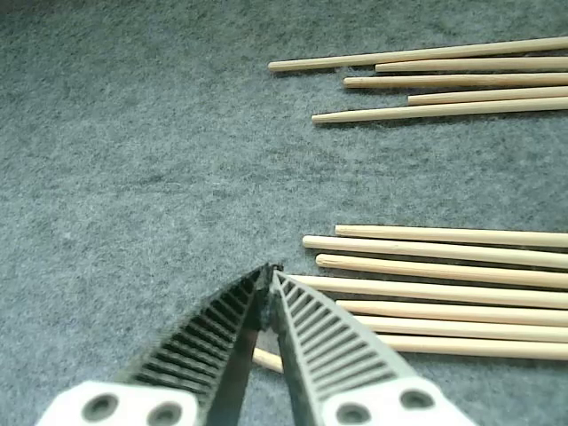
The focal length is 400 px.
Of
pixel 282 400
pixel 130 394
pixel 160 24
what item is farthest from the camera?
pixel 160 24

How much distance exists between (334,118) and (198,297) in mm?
115

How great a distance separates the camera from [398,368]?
0.272ft

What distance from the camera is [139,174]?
0.234 meters

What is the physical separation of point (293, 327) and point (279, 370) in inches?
2.78

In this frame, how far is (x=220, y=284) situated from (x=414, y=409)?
128mm

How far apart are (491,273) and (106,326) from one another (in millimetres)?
174

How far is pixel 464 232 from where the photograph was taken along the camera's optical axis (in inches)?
6.60

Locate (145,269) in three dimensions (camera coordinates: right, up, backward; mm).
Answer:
(-70, -29, -203)

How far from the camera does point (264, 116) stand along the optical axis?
0.756ft

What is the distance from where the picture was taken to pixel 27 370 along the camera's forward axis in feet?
0.633

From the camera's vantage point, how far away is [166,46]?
0.285m

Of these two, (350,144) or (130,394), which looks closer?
(130,394)

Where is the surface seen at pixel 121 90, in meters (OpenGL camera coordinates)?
(-0.111, 0.083, -0.274)

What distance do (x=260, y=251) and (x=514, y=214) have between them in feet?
0.369

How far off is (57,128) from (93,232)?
9.7 cm

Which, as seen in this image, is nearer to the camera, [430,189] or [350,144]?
[430,189]

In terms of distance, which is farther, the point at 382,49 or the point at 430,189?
the point at 382,49

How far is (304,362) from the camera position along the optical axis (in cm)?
8.9

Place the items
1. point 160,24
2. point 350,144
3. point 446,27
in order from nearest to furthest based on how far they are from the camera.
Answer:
point 350,144 < point 446,27 < point 160,24

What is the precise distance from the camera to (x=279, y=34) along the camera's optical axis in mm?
261

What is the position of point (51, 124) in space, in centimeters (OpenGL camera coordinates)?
(-15.9, 6.0, -27.5)

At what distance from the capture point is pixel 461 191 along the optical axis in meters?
0.181
